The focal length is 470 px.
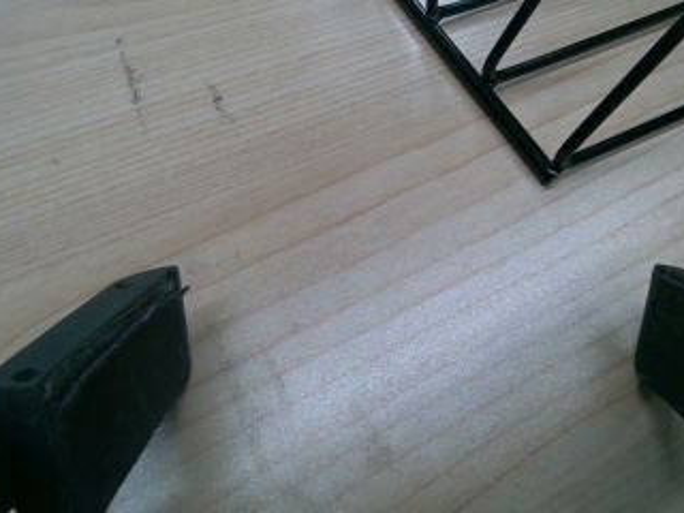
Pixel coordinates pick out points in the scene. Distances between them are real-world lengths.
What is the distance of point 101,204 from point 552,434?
117 mm

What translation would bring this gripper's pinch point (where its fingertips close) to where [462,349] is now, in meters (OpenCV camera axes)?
(0.011, 0.012, -0.015)

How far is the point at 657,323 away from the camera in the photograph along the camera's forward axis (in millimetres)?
78

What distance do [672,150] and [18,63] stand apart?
189 millimetres

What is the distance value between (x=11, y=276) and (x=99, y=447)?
0.069 meters

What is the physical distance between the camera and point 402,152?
0.121 m

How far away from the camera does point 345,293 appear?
10.5 centimetres

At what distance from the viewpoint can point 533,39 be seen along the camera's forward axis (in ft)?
0.452

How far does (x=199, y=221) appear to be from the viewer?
4.55 inches

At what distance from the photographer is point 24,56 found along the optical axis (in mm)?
145

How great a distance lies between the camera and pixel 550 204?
112 mm

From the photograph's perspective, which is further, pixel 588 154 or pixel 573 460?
pixel 588 154

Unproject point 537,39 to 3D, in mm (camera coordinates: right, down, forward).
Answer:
(60, -66, 138)

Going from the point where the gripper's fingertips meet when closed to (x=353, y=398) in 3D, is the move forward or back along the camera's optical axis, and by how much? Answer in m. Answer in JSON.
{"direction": "back", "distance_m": 0.019}

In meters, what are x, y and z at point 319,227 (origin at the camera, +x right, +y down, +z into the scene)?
(-0.005, -0.007, 0.113)

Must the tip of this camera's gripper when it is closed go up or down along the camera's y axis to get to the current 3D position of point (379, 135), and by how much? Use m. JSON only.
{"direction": "up", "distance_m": 0.040}

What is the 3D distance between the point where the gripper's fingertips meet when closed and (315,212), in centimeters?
2.8

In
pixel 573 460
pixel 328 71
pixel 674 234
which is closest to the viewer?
pixel 573 460

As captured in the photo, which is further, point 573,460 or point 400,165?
point 400,165

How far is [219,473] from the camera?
0.295 ft

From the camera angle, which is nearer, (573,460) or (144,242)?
(573,460)

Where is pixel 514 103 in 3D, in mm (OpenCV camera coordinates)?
(48, -43, 127)

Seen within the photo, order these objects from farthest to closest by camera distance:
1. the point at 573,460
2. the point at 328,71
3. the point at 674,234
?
1. the point at 328,71
2. the point at 674,234
3. the point at 573,460

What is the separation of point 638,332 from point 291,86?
0.109 meters

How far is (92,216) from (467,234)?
0.092m

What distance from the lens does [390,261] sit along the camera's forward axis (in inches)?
4.24

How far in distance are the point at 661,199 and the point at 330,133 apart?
86 millimetres
